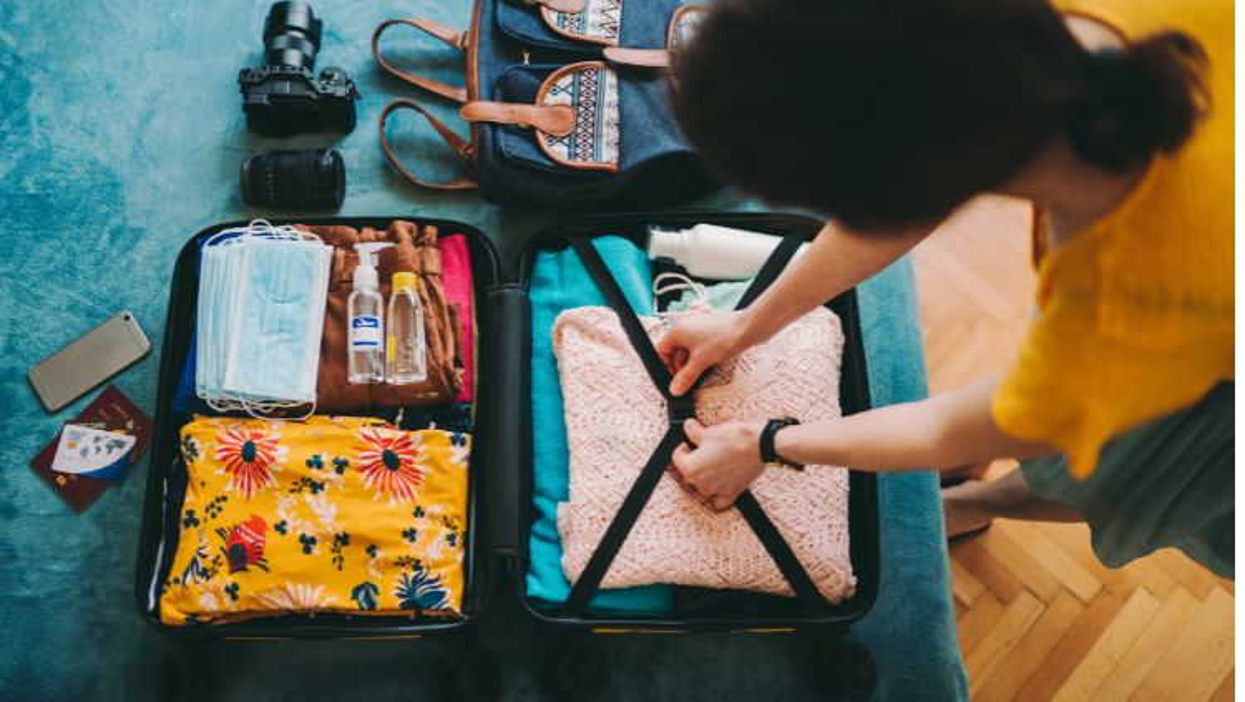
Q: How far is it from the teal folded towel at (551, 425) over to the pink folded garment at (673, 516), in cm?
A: My estimate is 16.5 cm.
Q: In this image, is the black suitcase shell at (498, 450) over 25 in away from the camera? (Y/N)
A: Y
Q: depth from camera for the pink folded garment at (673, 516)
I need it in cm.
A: 96.5 cm, roughly.
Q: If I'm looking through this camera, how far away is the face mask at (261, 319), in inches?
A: It's about 39.8 in away.
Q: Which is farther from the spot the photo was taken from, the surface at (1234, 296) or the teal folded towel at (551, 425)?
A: That would be the teal folded towel at (551, 425).
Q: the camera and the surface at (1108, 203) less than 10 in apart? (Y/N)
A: N
